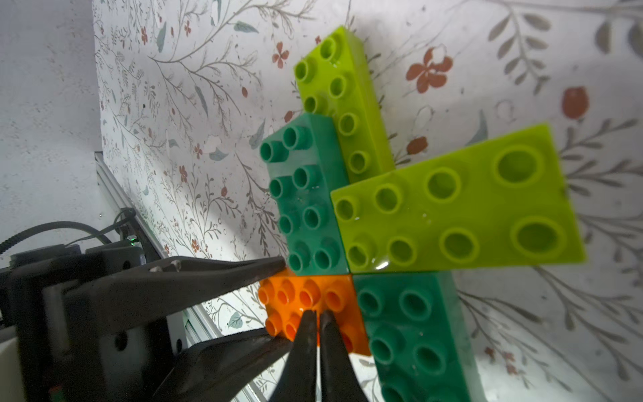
Input: Depth reading at the spot at pixel (x=410, y=178)? A rough figure will do.
Output: 7 cm.
Input: Depth reading at the spot at pixel (x=298, y=334)? A rough figure will do.
Output: 8 cm.
Input: Depth reading at the spot at pixel (x=194, y=136)? A rough figure will do.
Output: 23 cm.
Input: Depth reading at the spot at pixel (x=105, y=129)? A rough figure will do.
Output: 43 cm.
